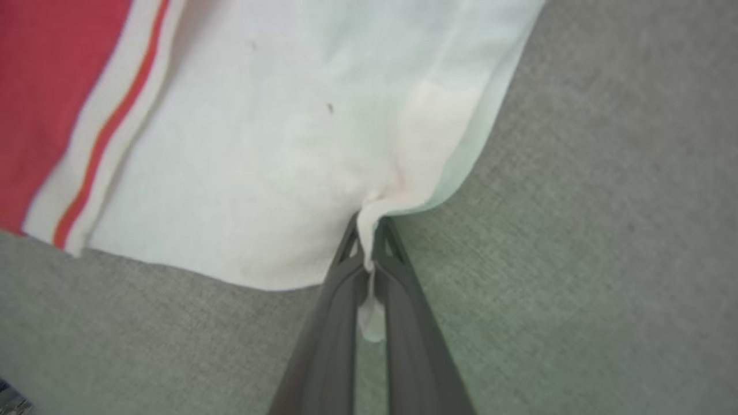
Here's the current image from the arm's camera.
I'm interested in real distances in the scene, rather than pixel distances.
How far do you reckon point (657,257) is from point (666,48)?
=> 2.5 inches
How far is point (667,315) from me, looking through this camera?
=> 3.5 inches
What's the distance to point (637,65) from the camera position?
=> 3.1 inches
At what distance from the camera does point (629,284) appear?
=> 3.4 inches
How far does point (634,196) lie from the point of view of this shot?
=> 3.3 inches
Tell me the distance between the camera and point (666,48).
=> 3.0 inches
